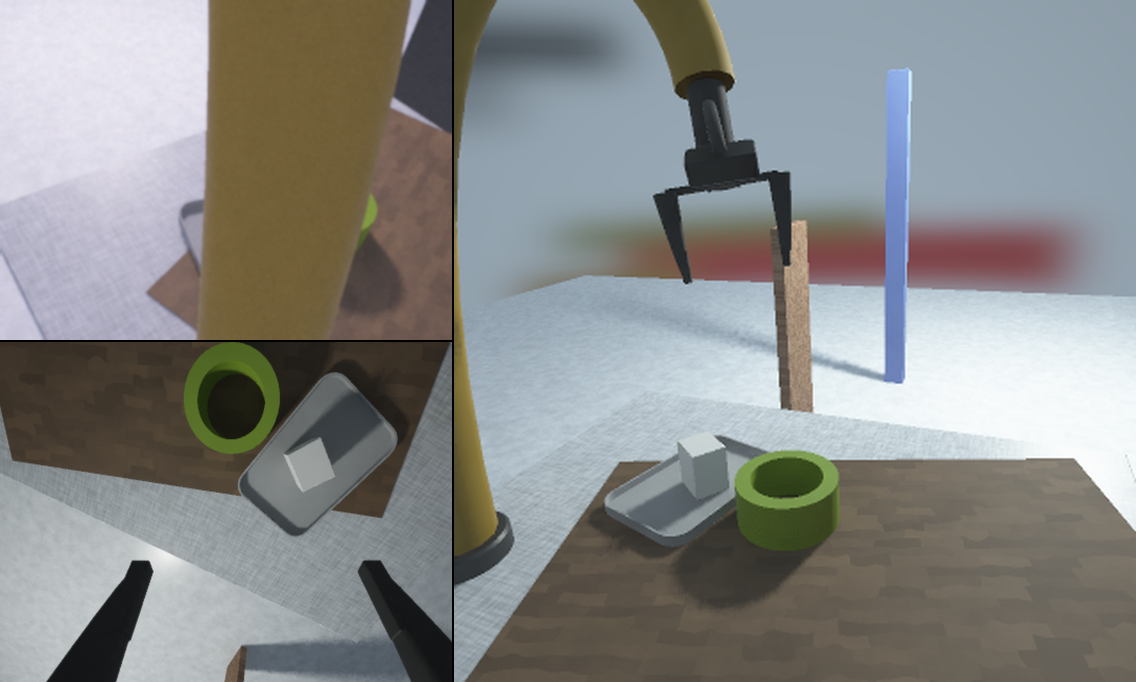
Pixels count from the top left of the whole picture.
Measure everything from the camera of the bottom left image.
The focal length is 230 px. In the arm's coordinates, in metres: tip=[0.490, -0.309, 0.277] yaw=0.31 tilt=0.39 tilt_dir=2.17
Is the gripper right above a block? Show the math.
Block: at (309, 463)
Where the gripper would land: (262, 486)
Gap right in the picture ≈ 0.052 m
Gap up in the picture ≈ 0.036 m
Picture right, in the arm's axes = (cos(yaw), sin(yaw)) = (cos(0.31), sin(0.31)) = (0.952, 0.305)
Picture up, in the arm's axes = (-sin(yaw), cos(yaw)) = (-0.305, 0.952)
Move = gap right × picture right + gap up × picture up = 0.052 × (0.952, 0.305) + 0.036 × (-0.305, 0.952) = (0.039, 0.050) m
Target = tip + move = (0.490, -0.309) + (0.039, 0.050) = (0.529, -0.259) m
Distance to move = √(0.039² + 0.050²) = 0.063 m
Lined up (within 0.02 m)? 0.063 ≥ 0.02, so no
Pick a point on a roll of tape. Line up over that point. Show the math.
Roll of tape: at (215, 371)
Where the gripper would land: (262, 486)
Gap right in the picture ≈ -0.058 m
Gap up in the picture ≈ 0.132 m
Picture right, in the arm's axes = (cos(yaw), sin(yaw)) = (cos(0.31), sin(0.31)) = (0.952, 0.305)
Picture up, in the arm's axes = (-sin(yaw), cos(yaw)) = (-0.305, 0.952)
Move = gap right × picture right + gap up × picture up = -0.058 × (0.952, 0.305) + 0.132 × (-0.305, 0.952) = (-0.095, 0.108) m
Target = tip + move = (0.490, -0.309) + (-0.095, 0.108) = (0.395, -0.201) m
Distance to move = √((-0.095)² + 0.108²) = 0.144 m
Already lined up (within 0.02 m)? 0.144 ≥ 0.02, so no
